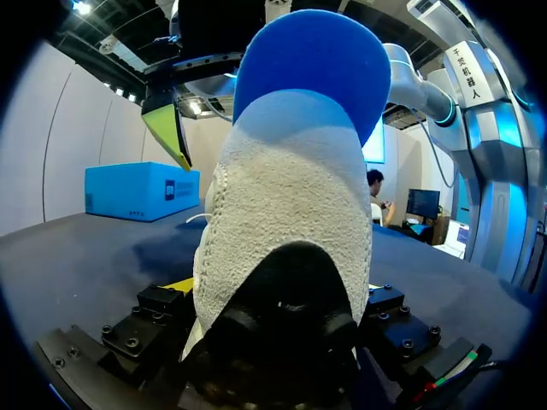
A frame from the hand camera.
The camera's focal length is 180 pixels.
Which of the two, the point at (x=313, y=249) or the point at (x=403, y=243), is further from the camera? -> The farther one is the point at (x=403, y=243).
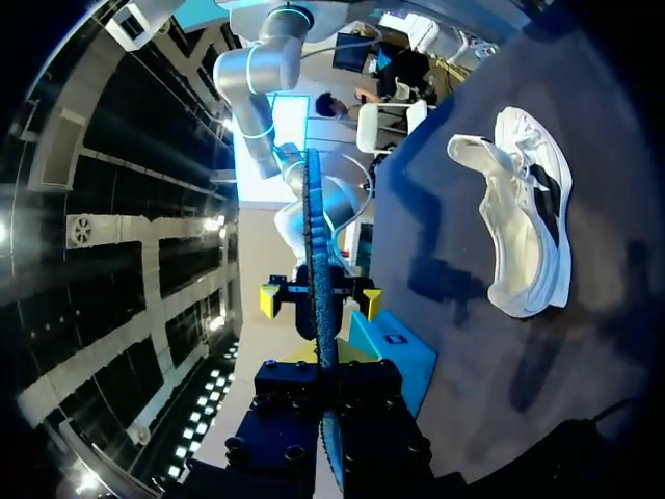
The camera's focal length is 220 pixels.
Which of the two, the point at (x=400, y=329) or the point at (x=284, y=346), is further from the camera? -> The farther one is the point at (x=284, y=346).
